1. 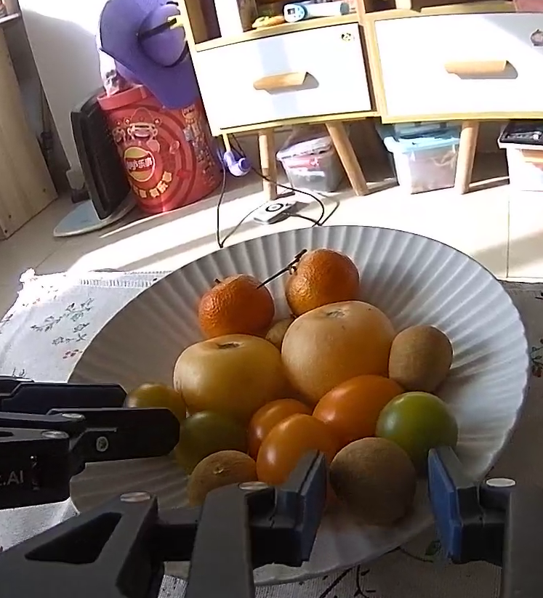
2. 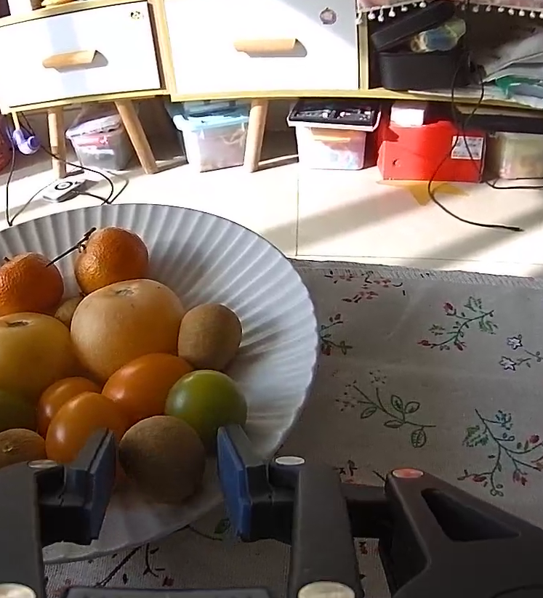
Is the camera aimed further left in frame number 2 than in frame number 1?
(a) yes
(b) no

(b) no

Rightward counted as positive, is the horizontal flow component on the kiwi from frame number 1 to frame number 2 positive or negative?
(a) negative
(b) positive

(a) negative

